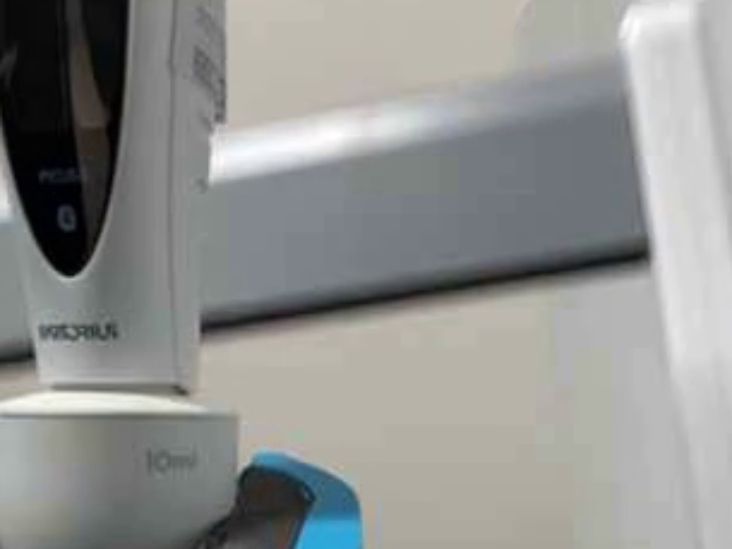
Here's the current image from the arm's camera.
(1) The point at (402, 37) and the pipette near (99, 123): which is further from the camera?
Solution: the point at (402, 37)
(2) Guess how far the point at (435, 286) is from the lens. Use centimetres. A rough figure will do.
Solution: 26 centimetres
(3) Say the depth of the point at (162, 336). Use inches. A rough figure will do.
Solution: 5 inches
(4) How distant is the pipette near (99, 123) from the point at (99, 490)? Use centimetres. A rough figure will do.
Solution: 4 centimetres
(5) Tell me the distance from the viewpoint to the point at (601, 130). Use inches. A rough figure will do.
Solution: 10 inches
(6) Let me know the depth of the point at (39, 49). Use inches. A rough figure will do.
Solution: 5 inches
